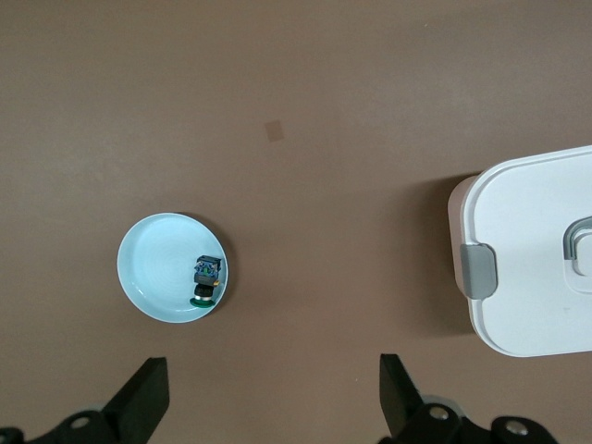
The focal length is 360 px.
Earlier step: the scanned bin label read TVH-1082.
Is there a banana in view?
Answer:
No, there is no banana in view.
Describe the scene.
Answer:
A brown surface is seen from above, with a round pale blue plate holding a small toy-like figure on the left. On the right is a container with a white lid and grey latch, partly cut off by the edge of the photo. Two black gripper fingers show at the bottom.
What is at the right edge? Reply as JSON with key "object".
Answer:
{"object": "container with a white lid"}
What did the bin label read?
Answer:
TVH-1082
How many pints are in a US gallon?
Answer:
8 pints
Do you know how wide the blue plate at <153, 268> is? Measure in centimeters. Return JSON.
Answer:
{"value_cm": 18.6}
